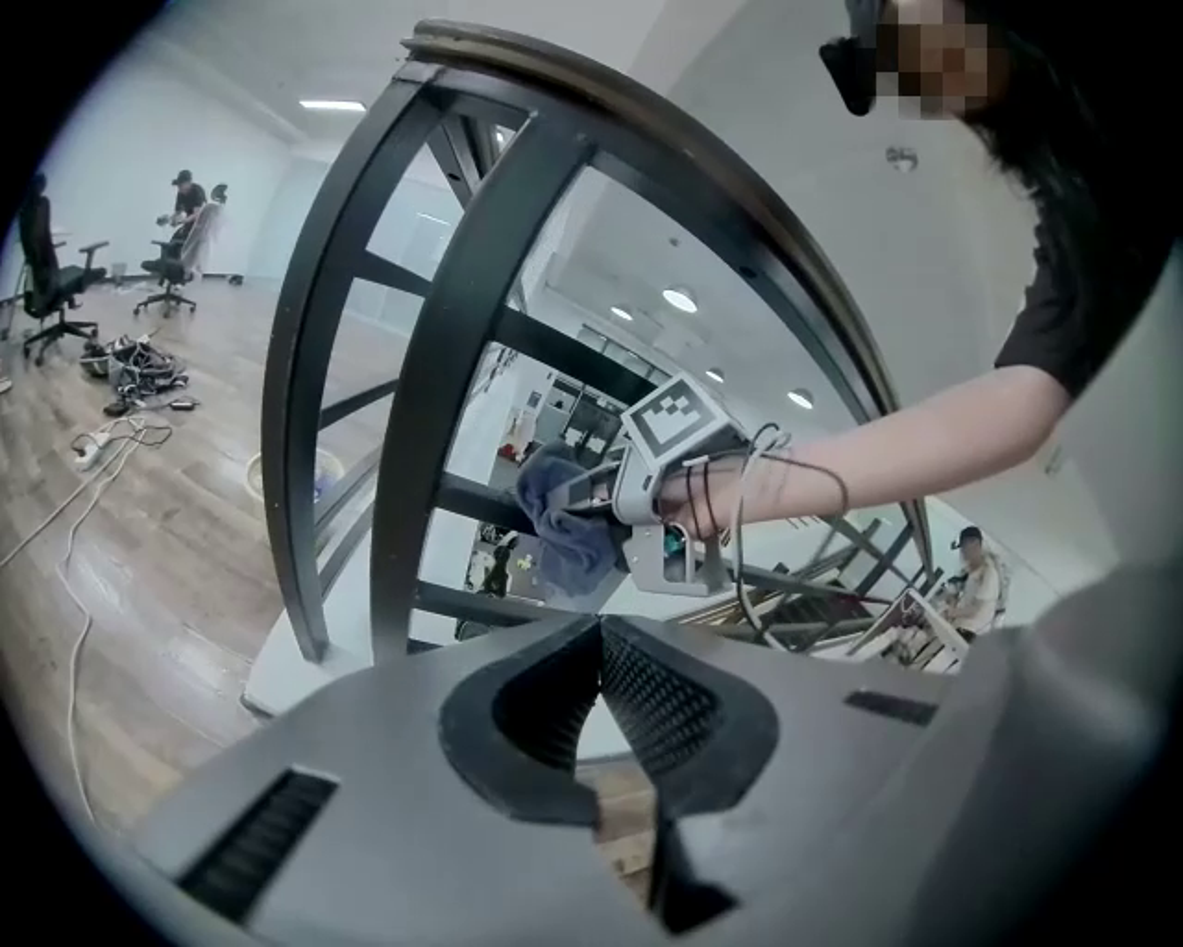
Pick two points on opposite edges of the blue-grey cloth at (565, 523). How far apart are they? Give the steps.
True size ~ 15.2 cm
Opposite edges: (543, 448), (587, 593)
Apparent size = sqrt((587 - 543)**2 + (593 - 448)**2) = 152 px
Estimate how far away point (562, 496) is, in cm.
25.2
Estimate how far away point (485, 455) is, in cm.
154.4
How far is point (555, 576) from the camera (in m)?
0.269
